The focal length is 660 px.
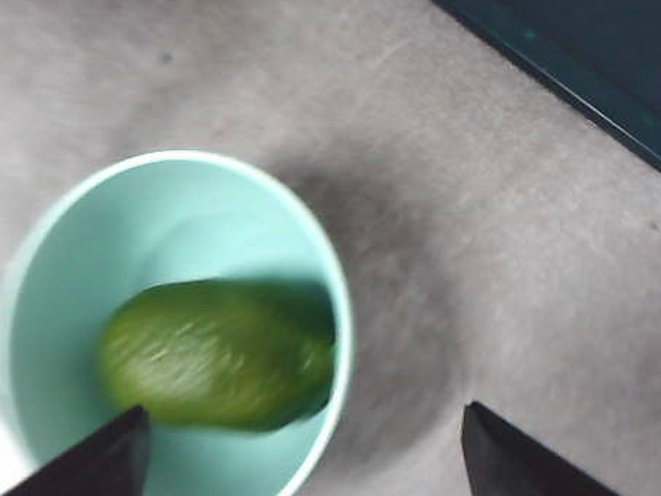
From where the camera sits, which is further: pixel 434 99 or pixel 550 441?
pixel 434 99

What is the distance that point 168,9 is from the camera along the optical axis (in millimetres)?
280

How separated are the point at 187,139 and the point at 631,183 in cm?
16.5

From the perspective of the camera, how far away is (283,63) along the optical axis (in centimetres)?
26.0

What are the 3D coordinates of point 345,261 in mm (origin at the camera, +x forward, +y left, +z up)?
(241, -5, -5)

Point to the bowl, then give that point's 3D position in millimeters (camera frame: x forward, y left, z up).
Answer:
[80, 272], at (226, 87, -8)

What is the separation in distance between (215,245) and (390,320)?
0.070 metres

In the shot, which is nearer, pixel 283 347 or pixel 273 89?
pixel 283 347

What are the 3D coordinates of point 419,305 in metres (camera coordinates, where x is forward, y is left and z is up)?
(0.231, -0.031, -0.020)

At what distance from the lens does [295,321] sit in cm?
20.3

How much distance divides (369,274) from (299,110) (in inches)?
2.78

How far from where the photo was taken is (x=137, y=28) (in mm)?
283

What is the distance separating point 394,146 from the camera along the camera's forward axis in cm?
24.2

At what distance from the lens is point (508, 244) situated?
225mm

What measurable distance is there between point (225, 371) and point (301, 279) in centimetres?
4.9

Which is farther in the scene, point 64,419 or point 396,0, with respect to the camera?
point 396,0

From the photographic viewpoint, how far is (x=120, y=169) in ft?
0.687

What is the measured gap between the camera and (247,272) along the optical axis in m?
0.244
